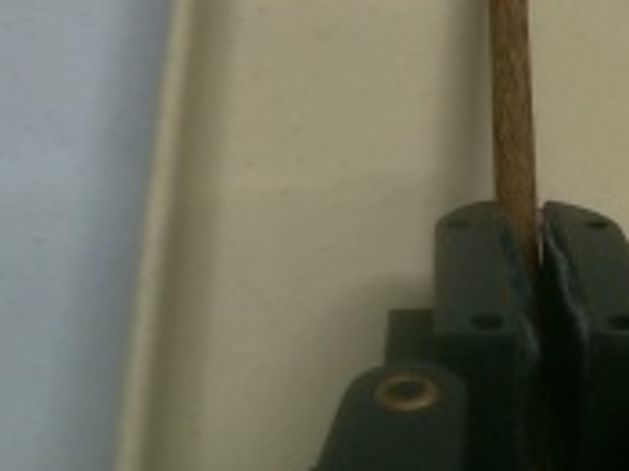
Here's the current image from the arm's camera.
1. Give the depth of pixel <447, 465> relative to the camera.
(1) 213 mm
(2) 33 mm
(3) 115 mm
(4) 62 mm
4
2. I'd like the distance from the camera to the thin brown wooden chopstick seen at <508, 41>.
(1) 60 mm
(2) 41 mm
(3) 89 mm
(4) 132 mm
4
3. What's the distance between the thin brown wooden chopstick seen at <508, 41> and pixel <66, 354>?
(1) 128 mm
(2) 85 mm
2
